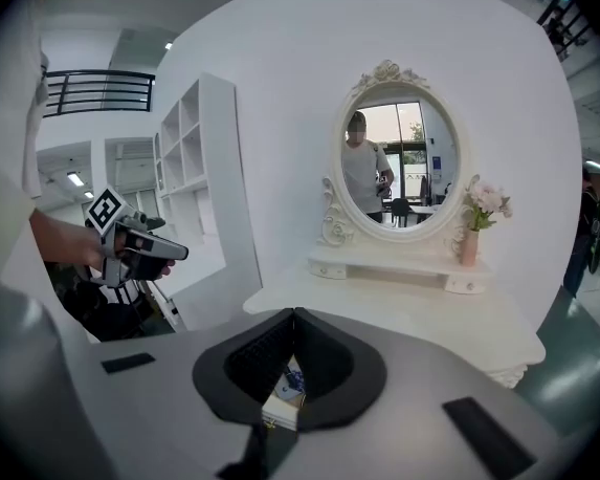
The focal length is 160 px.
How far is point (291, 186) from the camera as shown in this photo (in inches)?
30.49

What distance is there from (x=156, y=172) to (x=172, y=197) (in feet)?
1.290

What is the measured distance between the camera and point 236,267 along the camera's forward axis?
93.0 cm

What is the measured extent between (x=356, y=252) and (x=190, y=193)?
1.429m

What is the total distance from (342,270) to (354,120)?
606 mm

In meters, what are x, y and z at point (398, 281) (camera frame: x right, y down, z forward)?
(0.386, 0.164, 0.562)

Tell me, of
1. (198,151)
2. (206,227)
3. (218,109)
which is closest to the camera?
(218,109)

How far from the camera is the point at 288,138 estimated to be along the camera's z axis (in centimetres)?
69.6

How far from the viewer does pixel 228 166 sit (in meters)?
0.814

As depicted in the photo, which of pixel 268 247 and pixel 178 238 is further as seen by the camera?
pixel 178 238

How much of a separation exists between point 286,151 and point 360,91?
426 mm

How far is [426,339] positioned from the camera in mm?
317

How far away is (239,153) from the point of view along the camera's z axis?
863 mm

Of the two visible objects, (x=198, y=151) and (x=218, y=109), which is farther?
(x=198, y=151)

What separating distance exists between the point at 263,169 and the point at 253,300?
672 mm

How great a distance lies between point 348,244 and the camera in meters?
0.687

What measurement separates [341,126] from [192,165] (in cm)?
92.9

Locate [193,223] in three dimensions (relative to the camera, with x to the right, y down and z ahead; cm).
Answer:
(-97.7, -14.4, 128.5)

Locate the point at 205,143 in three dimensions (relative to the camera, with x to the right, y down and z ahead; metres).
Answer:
(-0.490, -0.504, 0.673)

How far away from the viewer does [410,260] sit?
53.2 centimetres

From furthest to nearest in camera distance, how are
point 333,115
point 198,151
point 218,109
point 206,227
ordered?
1. point 206,227
2. point 198,151
3. point 218,109
4. point 333,115

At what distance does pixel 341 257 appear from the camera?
0.633 metres
